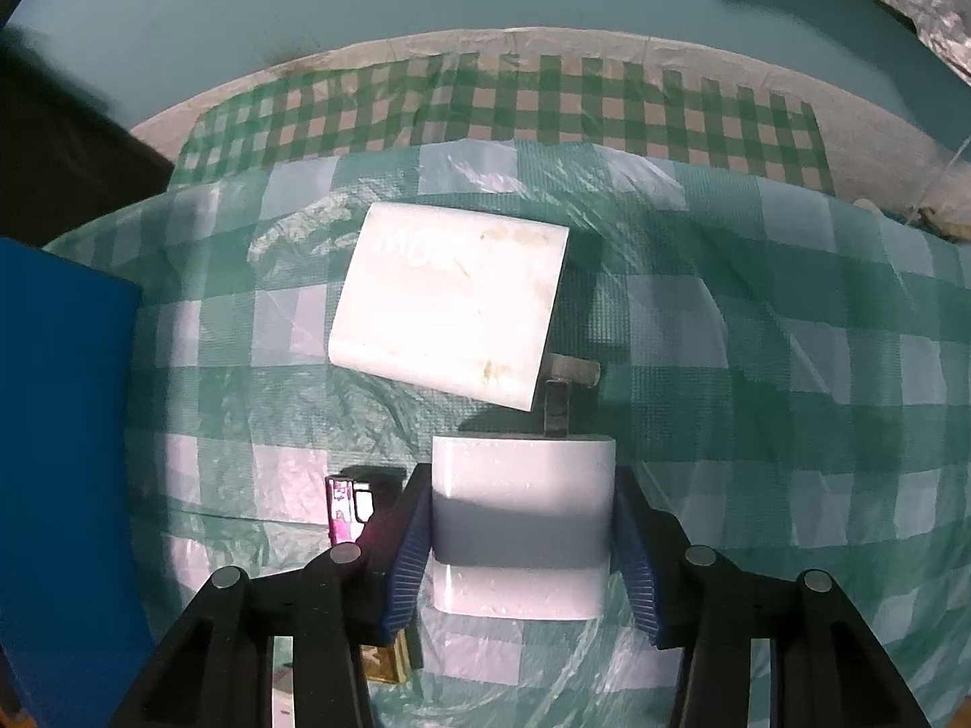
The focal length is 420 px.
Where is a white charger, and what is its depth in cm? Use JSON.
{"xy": [521, 529], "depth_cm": 9.7}
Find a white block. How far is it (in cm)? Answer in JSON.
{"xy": [451, 312], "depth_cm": 10.1}
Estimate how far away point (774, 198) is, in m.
0.126
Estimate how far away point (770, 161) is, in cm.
45.9
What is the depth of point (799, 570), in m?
0.116
